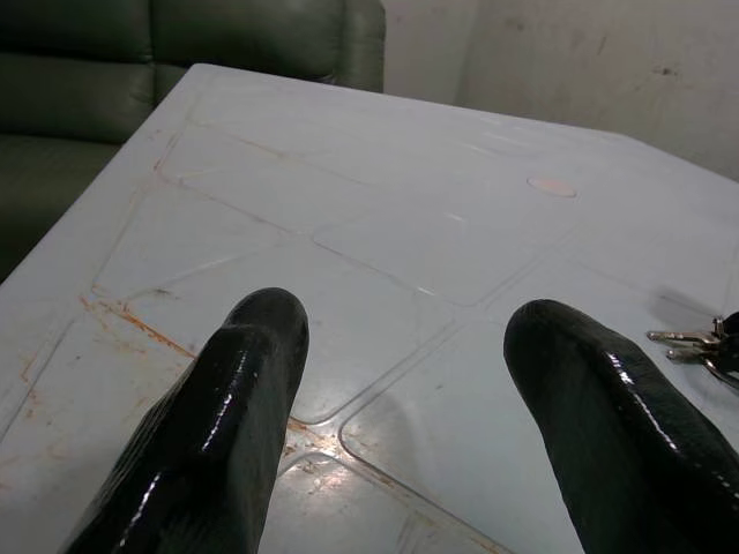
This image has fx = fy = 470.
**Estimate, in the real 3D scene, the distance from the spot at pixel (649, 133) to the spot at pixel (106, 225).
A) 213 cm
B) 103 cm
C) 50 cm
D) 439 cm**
B

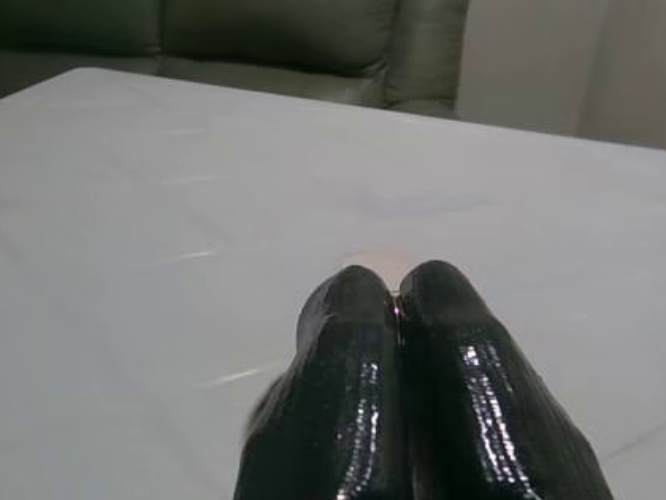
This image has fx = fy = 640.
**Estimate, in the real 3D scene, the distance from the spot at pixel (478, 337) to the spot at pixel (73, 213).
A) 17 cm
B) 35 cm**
B

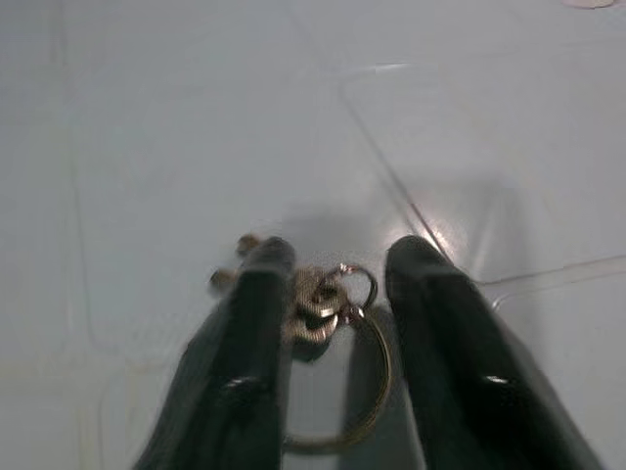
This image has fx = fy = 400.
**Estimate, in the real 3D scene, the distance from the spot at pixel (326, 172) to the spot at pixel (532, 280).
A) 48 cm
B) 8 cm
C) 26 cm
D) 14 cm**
B

